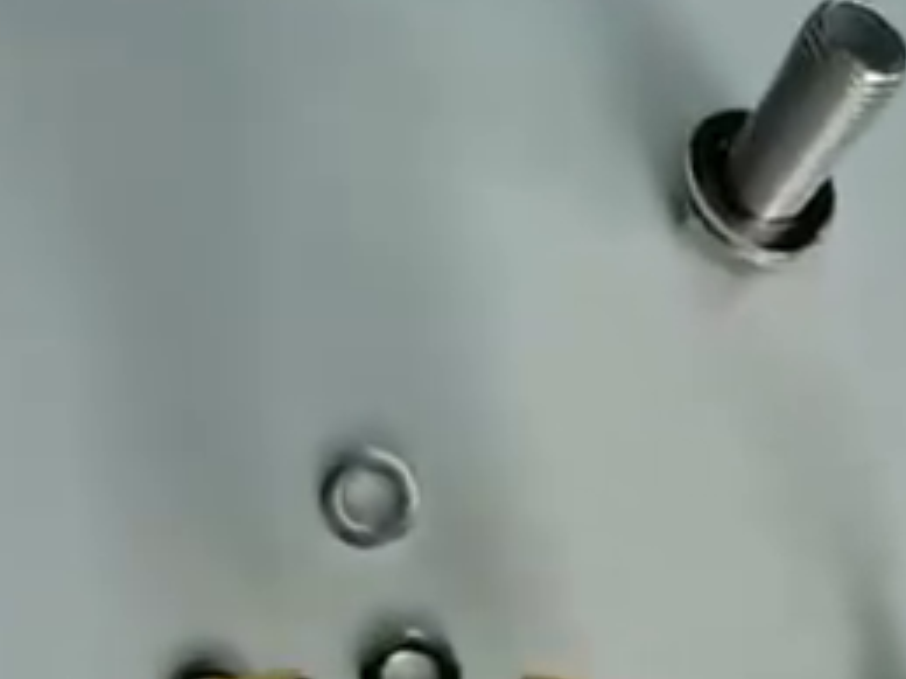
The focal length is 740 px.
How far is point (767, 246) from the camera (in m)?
0.14
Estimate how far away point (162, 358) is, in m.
0.16
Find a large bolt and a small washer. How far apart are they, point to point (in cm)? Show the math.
Large bolt: at (757, 169), depth ≈ 12.6 cm
Small washer: at (369, 495), depth ≈ 14.4 cm
Difference across the image ≈ 9.7 cm
Depth difference = 14.4 − 12.6 = 1.8 cm
Distance = √(difference across the image² + depth difference²) = √(9.7² + 1.8²) = 9.9 cm
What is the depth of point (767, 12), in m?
0.17
